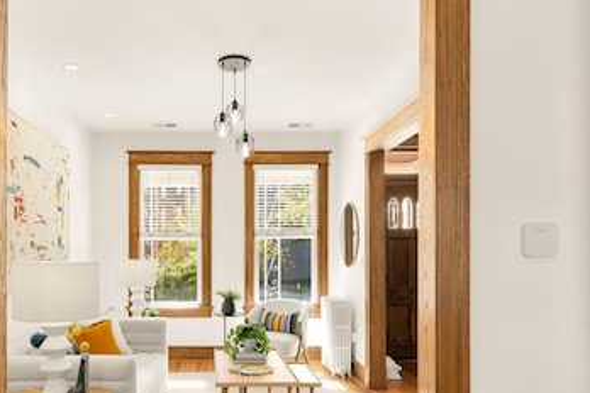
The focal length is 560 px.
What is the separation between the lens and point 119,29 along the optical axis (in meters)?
3.53

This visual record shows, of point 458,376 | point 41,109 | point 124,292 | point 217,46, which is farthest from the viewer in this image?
point 124,292

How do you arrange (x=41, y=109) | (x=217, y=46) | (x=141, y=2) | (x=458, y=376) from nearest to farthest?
1. (x=458, y=376)
2. (x=141, y=2)
3. (x=217, y=46)
4. (x=41, y=109)

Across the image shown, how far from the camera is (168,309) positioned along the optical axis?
6718mm

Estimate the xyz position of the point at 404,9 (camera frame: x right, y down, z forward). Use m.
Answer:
(0.61, -1.07, 3.49)

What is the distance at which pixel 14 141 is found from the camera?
12.7ft

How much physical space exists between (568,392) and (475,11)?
54.0 inches

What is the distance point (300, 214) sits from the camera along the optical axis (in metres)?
7.11

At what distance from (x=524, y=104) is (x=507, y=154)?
189 millimetres

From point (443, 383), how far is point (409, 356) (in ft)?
17.9

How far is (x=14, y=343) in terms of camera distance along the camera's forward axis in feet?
12.6

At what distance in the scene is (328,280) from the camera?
700 cm

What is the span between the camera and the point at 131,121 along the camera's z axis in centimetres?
609

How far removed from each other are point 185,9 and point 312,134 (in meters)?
3.89

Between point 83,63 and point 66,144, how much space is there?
1.57 metres

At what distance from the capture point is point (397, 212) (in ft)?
23.7

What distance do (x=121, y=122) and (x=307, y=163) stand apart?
7.58ft

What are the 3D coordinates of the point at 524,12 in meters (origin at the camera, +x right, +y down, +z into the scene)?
(0.78, -0.63, 2.16)

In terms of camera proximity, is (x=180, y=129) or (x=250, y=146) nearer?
(x=250, y=146)

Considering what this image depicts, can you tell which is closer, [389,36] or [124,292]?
[389,36]

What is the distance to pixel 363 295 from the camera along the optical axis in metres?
5.80

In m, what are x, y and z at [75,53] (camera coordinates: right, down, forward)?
(-1.58, -1.02, 3.92)

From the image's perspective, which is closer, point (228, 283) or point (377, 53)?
point (377, 53)
